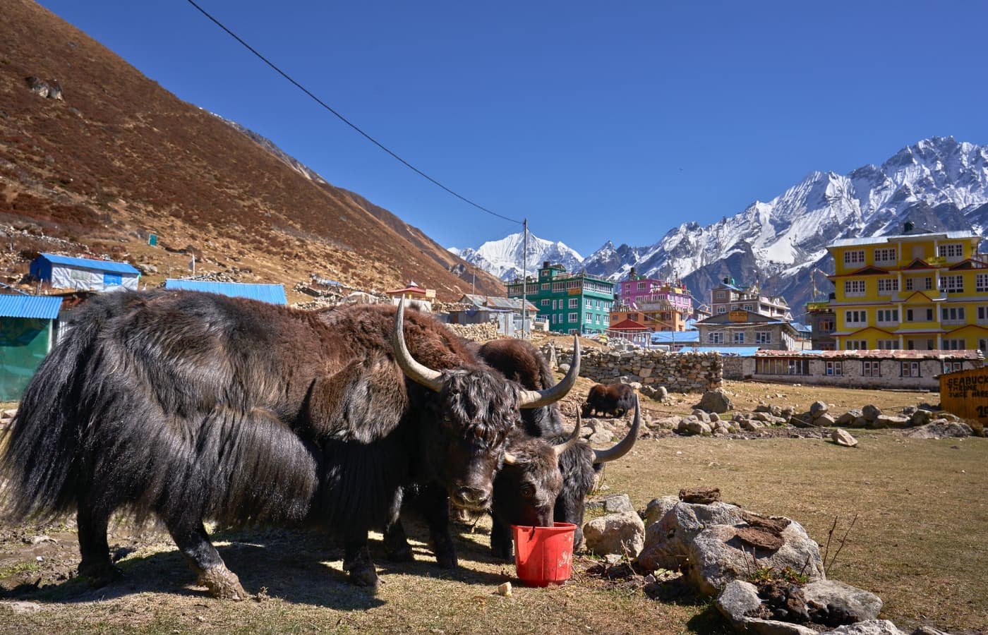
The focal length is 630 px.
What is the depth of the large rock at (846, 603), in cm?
279.5
